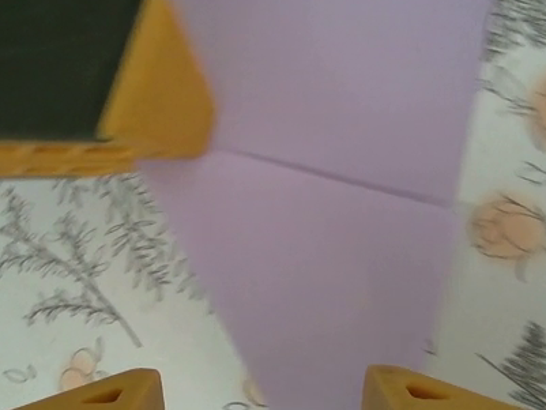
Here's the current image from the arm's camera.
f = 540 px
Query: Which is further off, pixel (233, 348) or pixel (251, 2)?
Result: Pixel (251, 2)
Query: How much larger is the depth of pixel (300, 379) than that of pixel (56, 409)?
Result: 3.0 in
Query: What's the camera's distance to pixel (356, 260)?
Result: 6.1 in
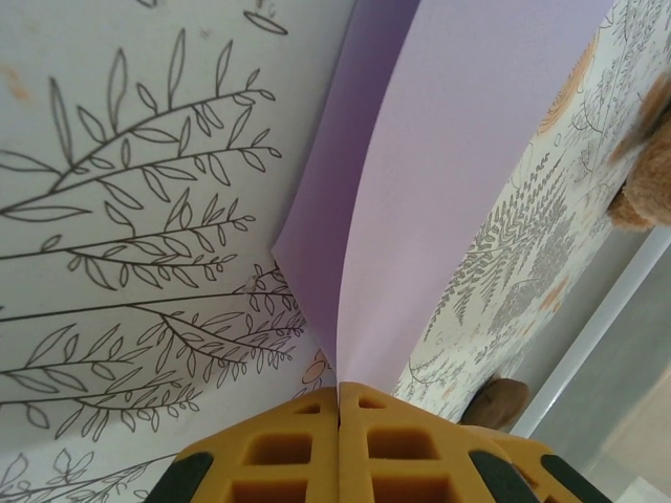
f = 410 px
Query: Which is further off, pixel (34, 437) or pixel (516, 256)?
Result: Pixel (516, 256)
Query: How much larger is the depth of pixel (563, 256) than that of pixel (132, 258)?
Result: 11.4 in
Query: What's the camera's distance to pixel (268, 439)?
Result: 2.8 in
